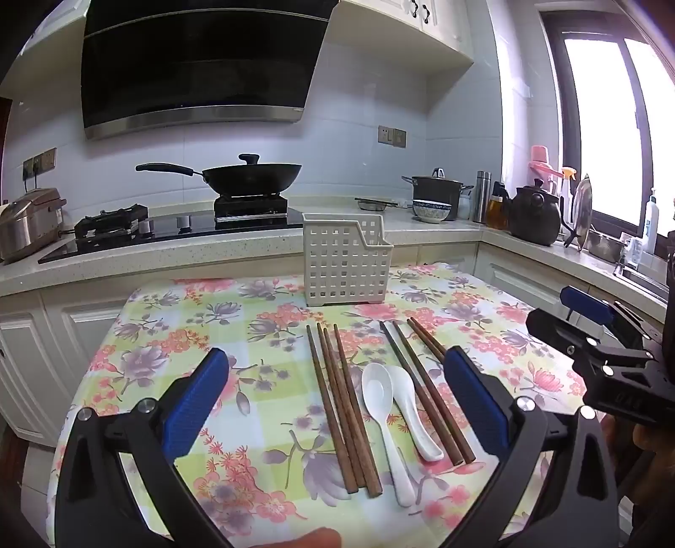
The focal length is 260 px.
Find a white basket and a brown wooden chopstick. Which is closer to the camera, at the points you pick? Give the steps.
White basket: pixel (348, 253), depth ≈ 41.6 cm
Brown wooden chopstick: pixel (341, 452), depth ≈ 18.6 cm
Comparison: 18.6 < 41.6
Closer to the camera: brown wooden chopstick
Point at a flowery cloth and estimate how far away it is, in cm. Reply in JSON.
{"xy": [261, 468], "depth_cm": 16.5}
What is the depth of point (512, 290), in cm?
73.0
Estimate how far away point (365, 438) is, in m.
0.200
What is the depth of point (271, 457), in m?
0.178
